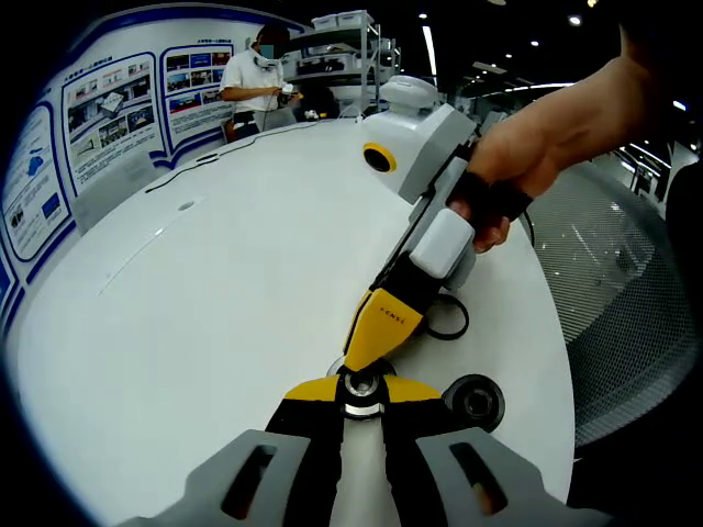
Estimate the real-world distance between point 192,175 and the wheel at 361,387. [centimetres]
Roughly 77 centimetres in a straight line.
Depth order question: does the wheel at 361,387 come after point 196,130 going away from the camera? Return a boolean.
False
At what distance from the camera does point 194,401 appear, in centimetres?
Its depth is about 12 centimetres.
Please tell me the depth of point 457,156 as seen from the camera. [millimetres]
Roughly 121 millimetres.
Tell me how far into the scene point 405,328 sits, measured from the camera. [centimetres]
Somewhere near 12 centimetres.
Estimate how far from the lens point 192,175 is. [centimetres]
Looks like 55 centimetres.
